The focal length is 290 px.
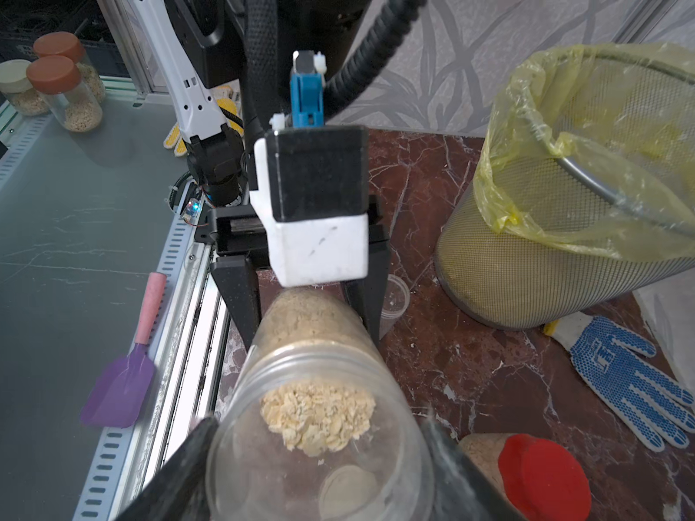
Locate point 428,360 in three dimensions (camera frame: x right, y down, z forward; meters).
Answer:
(0.121, 0.144, 0.469)

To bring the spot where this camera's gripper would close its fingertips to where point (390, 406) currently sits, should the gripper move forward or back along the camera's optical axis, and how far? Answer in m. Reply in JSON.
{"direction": "back", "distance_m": 0.020}

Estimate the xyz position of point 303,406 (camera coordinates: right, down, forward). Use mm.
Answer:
(-11, 34, 73)

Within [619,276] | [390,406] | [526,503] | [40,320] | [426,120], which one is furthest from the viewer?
[426,120]

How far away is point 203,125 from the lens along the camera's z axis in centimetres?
40.5

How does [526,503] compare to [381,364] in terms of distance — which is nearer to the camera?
[381,364]

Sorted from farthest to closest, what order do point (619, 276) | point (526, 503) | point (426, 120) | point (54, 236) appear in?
point (426, 120) > point (54, 236) > point (619, 276) > point (526, 503)

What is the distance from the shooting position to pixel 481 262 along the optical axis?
0.43m

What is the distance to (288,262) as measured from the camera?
0.299ft

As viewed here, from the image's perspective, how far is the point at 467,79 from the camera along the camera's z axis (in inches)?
28.21

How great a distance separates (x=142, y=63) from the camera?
615 millimetres

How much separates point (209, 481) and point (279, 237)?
6.0cm

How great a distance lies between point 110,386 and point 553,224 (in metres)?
0.56

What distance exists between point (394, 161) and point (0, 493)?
78.4cm

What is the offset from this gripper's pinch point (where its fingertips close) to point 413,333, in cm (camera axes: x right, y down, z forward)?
(11.3, 5.8, 39.1)

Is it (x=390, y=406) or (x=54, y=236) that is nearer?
(x=390, y=406)

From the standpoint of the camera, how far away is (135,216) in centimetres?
50.2

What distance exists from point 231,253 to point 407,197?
1.682 ft

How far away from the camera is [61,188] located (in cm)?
50.5

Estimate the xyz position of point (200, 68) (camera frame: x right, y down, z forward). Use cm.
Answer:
(-10.1, -12.2, 18.9)

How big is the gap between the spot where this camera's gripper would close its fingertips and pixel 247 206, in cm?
10.9

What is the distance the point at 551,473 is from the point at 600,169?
261mm

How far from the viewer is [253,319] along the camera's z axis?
160 mm

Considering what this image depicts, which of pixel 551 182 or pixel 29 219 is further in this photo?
pixel 29 219

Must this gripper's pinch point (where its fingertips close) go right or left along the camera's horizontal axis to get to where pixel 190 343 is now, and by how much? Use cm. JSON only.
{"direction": "left", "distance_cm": 23.2}

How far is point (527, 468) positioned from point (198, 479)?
0.34 m

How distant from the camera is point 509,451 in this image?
1.051 ft
